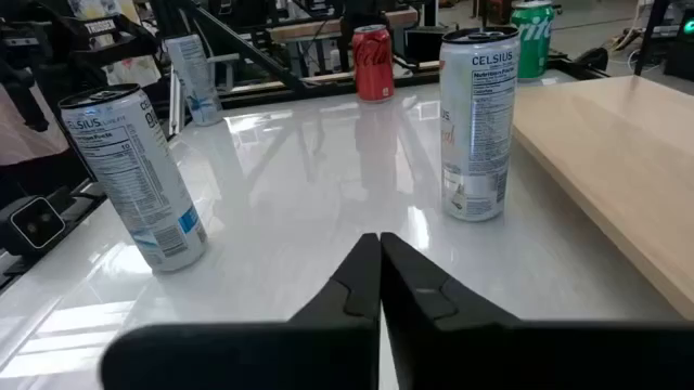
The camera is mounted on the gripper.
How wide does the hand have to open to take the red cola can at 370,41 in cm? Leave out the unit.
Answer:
6.5
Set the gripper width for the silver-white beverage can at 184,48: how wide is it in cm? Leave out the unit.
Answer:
5.4
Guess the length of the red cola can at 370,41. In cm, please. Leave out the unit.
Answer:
12.7
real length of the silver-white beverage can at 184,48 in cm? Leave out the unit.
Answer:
15.2
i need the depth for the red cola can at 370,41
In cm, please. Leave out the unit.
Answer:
59.2
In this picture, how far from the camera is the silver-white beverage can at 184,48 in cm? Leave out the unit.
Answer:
59.0
